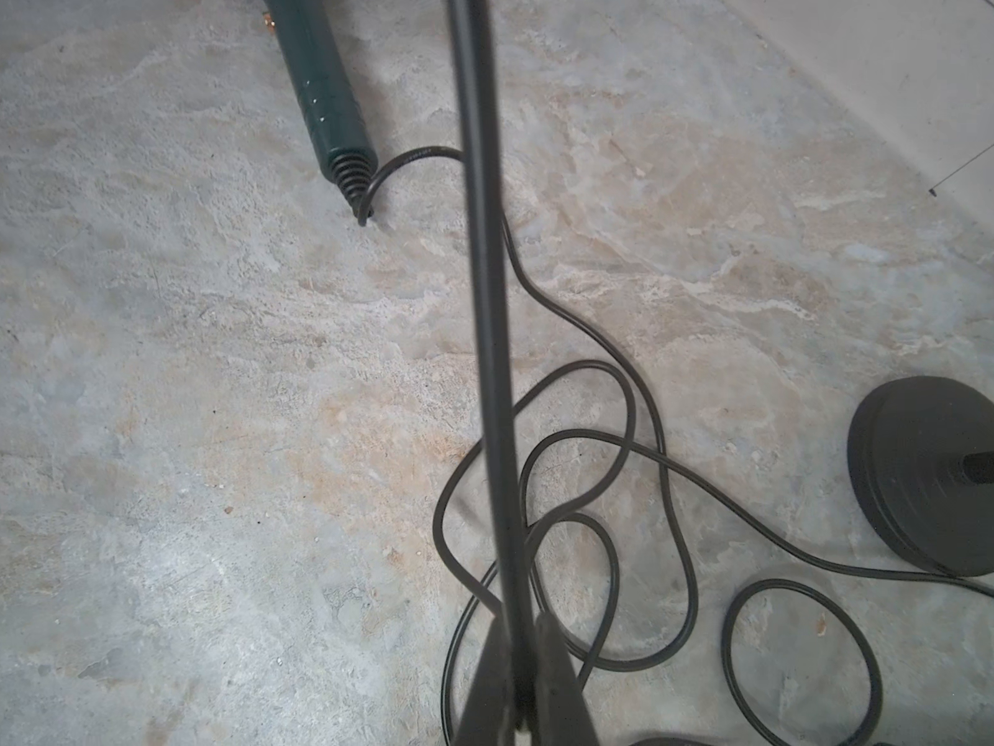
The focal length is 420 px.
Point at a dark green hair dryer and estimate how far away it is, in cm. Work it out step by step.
Position in the image: (346, 156)
Edge pixels: (301, 110), (352, 92)
Apparent span = sqrt((352 - 301)^2 + (110 - 92)^2) = 54 px
Real span: about 3.1 cm
Depth = focal length * real span / apparent span = 420 * 3.1 / 54 = 24.1 cm
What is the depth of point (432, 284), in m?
0.259
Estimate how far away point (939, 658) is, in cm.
24.1
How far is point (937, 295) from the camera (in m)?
0.302
